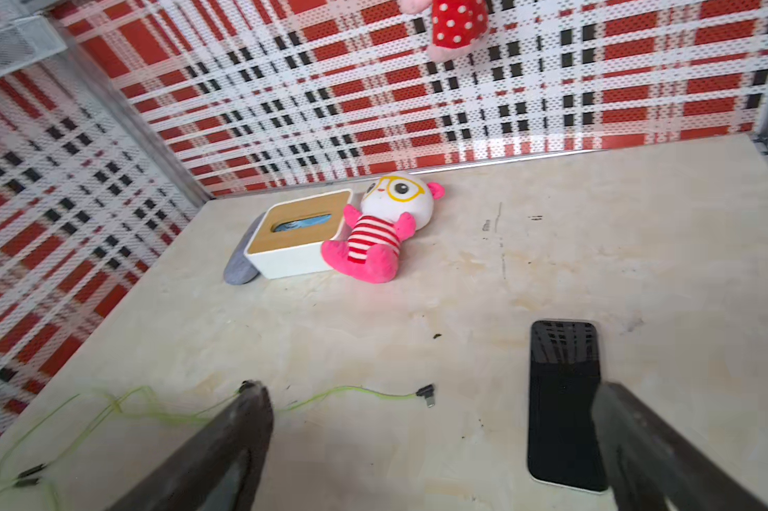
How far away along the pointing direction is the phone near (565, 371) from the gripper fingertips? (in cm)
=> The phone near (565, 371) is 19.6 centimetres ahead.
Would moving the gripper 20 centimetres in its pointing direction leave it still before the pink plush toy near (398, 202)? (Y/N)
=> Y
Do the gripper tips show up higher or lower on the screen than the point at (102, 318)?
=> The gripper tips are lower in the photo.
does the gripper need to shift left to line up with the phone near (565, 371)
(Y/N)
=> N
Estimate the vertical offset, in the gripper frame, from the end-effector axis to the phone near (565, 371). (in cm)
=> Move 20.7 centimetres down.
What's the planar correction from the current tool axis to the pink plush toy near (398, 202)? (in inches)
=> You'd move 1.9 inches left and 5.1 inches down.
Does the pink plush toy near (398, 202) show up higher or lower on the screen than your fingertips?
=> In the photo, the pink plush toy near (398, 202) appears higher than the fingertips.
